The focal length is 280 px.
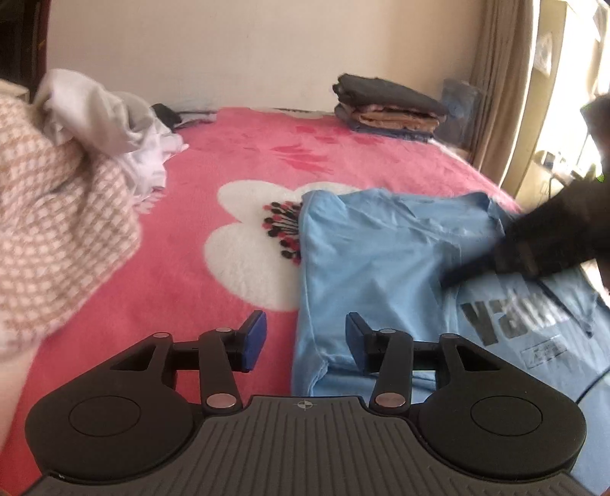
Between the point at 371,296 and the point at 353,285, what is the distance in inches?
0.66

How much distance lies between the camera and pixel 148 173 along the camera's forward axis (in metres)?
0.282

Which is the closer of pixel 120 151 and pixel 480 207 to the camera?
pixel 120 151

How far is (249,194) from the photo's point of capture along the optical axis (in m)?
0.326

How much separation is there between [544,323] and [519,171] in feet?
6.010

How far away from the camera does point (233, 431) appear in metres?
0.052

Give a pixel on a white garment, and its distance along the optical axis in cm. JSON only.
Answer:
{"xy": [95, 122], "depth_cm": 15.8}

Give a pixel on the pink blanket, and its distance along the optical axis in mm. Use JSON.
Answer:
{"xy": [190, 190], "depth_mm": 314}

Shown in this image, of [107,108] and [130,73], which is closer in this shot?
[107,108]

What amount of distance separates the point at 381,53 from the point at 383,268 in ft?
5.108

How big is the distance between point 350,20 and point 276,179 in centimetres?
139.1

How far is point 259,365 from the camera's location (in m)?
0.166

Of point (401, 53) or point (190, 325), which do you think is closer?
point (190, 325)

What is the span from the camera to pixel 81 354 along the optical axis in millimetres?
140

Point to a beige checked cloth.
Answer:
(57, 229)

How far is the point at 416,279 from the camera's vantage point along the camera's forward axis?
0.802ft

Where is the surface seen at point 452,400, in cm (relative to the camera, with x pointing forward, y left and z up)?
(5.7, -3.7, -3.7)

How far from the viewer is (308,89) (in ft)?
4.508

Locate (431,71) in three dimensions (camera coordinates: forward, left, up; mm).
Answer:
(1360, -765, 1088)

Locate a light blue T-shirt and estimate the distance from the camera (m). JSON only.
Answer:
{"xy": [381, 267], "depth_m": 0.248}

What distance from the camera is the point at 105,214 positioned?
20.0 cm
